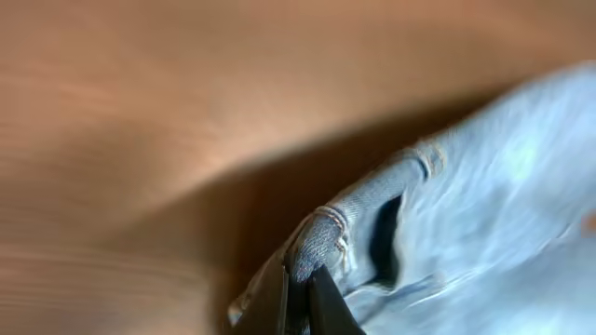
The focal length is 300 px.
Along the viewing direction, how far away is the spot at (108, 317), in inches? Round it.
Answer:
The z-distance from the camera to the spot at (108, 317) is 8 inches.
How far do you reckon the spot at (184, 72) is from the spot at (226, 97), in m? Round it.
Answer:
From the spot at (184, 72) to the spot at (226, 97) it is 0.04 metres.
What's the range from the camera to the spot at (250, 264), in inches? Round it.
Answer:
In this image, the depth of the spot at (250, 264) is roughly 10 inches.
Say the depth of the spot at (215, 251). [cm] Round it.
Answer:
Seen from the camera, the spot at (215, 251) lies at a depth of 24 centimetres.
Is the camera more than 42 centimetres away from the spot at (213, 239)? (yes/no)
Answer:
No
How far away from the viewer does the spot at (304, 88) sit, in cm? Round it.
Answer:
The camera sees the spot at (304, 88) at a depth of 27 centimetres.
